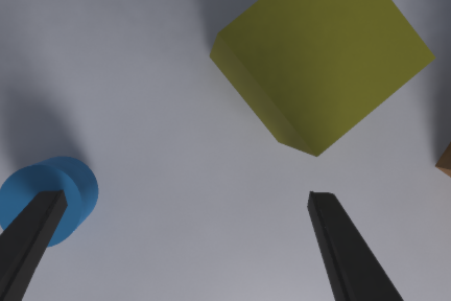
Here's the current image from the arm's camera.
Prompt: quick check: the cylinder left or right of the tool tip
Answer in JSON.
Response: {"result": "left"}

Prompt: right of the claw: the block at column 319, row 50? Answer in JSON.
Response: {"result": true}

Prompt: tool tip to point column 73, row 124, distance please
Measure in cm. Answer in JSON.
Response: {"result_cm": 5.6}

Prompt: Straight-line distance, gripper fingertips to point column 403, row 65, in cm? Answer in JSON.
Response: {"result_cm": 7.6}

Prompt: Which way and how far, horizontally and vertically, to line the fingers up with point column 388, row 25, in cm? Answer in JSON. Positive means right and up.
Response: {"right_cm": 5.8, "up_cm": 5.3}

Prompt: What forward distance along the gripper's pointing direction separates the fingertips from the block at column 319, row 50, in cm? Answer in JSON.
Response: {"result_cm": 0.9}

Prompt: What's the approach-axis offset to point column 388, row 25 from the fingertips, in cm? Answer in JSON.
Response: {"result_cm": 1.4}

